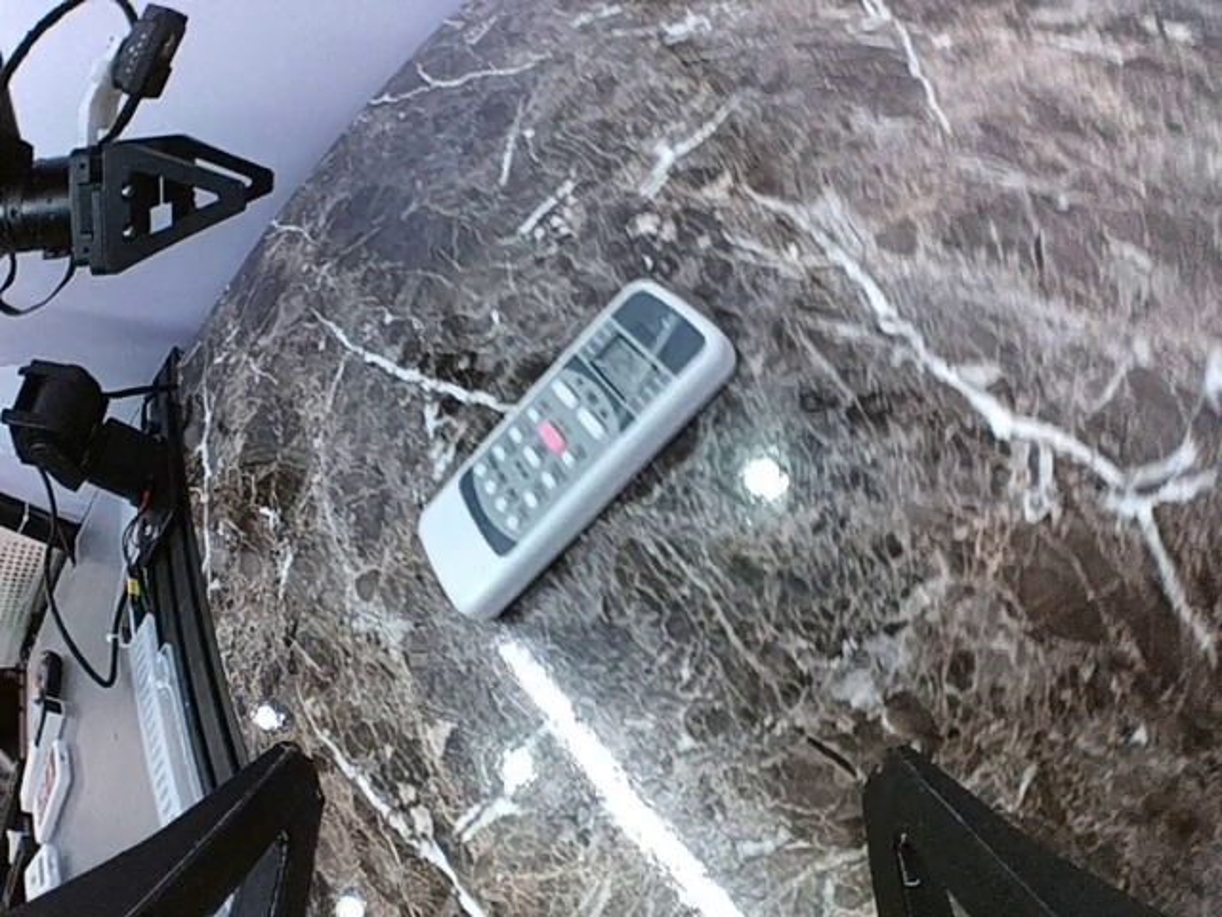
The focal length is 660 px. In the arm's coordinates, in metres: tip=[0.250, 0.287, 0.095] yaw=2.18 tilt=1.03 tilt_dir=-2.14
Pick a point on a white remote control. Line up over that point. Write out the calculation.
White remote control: at (646, 363)
Spot straight below the gripper: (768, 774)
Gap right in the image ≈ -0.024 m
Gap up in the image ≈ 0.130 m
Image right, in the arm's axes = (cos(yaw), sin(yaw)) = (cos(2.18), sin(2.18)) = (-0.572, 0.820)
Image up, in the arm's axes = (-sin(yaw), cos(yaw)) = (-0.820, -0.572)
Move = gap right · image right + gap up · image up = -0.024 · (-0.572, 0.820) + 0.130 · (-0.820, -0.572) = (-0.093, -0.094) m
Target = tip + move = (0.250, 0.287) + (-0.093, -0.094) = (0.157, 0.193) m
Length of the move = √((-0.093)² + (-0.094)²) = 0.132 m
Already lined up (within 0.02 m)? 0.132 ≥ 0.02, so no
